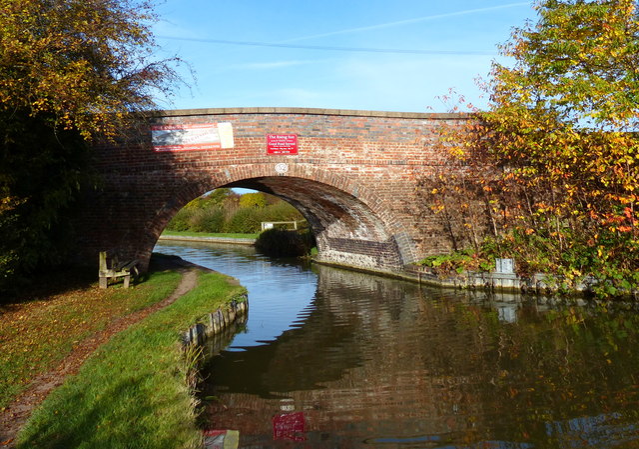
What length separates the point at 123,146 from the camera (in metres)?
11.7

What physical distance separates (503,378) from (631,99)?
618cm

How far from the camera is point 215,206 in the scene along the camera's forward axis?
40156mm

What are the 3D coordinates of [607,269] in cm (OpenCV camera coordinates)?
(589, 92, 941)

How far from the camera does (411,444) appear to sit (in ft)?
13.3

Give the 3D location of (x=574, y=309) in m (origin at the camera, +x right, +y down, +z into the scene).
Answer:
(4.92, 1.64, 8.87)

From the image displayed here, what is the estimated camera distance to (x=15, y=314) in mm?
7777

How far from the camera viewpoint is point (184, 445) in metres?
3.52

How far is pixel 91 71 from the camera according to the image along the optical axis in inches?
345

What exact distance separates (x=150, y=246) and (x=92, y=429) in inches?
338

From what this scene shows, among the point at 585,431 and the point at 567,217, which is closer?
the point at 585,431

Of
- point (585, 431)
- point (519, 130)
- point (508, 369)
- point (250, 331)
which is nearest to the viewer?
point (585, 431)

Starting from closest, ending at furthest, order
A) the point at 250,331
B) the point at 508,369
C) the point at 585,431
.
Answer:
the point at 585,431, the point at 508,369, the point at 250,331

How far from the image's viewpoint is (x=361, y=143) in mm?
12781

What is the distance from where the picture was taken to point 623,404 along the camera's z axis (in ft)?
15.2

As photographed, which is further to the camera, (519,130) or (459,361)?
(519,130)

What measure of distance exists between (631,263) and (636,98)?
332cm

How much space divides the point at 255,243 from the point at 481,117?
17.3m

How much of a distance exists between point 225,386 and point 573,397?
3966 millimetres

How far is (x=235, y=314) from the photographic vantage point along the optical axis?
8.95 meters

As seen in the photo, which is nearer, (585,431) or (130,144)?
(585,431)

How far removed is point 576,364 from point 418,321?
10.4 feet

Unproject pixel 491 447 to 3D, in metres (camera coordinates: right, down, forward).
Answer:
(1.50, 1.94, 4.00)
